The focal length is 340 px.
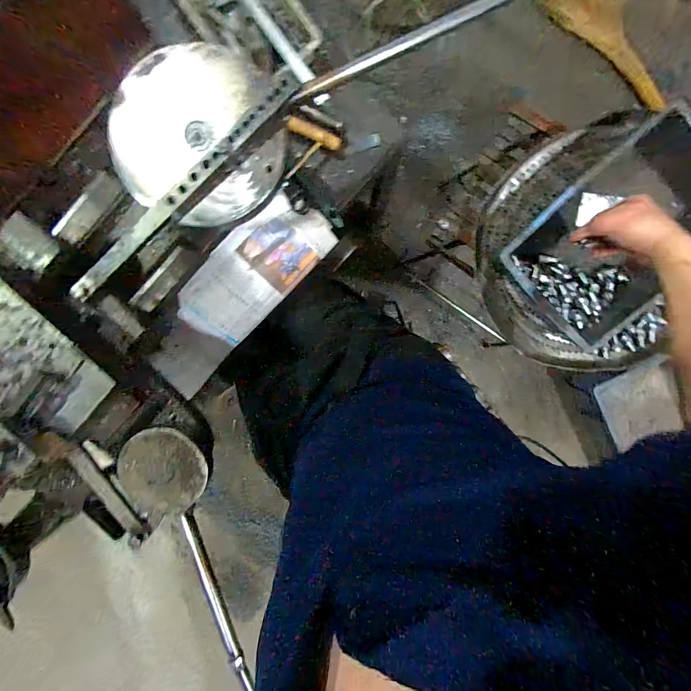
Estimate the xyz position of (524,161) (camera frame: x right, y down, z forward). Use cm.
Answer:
(28.4, -29.2, 54.2)

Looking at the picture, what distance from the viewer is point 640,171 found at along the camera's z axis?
0.54m

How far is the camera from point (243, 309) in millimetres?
524

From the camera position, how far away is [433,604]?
1.535ft

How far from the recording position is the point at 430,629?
45.2cm

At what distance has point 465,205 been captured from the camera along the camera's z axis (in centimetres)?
58.1

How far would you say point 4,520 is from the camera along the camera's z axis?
57.4 centimetres

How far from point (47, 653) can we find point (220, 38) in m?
1.02

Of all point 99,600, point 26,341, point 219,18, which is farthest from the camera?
point 99,600

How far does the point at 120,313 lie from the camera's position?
0.40 metres

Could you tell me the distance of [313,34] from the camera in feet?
1.48

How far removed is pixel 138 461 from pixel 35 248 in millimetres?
264

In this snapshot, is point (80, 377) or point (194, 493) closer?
point (80, 377)

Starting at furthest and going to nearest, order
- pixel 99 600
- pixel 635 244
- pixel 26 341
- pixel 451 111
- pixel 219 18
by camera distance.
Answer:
1. pixel 99 600
2. pixel 451 111
3. pixel 219 18
4. pixel 635 244
5. pixel 26 341

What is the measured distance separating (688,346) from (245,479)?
2.052 feet

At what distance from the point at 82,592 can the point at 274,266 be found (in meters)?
0.70

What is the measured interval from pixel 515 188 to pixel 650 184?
0.21m

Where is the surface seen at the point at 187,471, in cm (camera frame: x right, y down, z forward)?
(-18.2, 14.5, 39.7)

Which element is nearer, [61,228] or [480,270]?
[61,228]

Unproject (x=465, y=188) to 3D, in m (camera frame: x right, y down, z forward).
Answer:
(0.201, -0.264, 0.575)

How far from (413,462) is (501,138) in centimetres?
56.2

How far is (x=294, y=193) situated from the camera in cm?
50.8
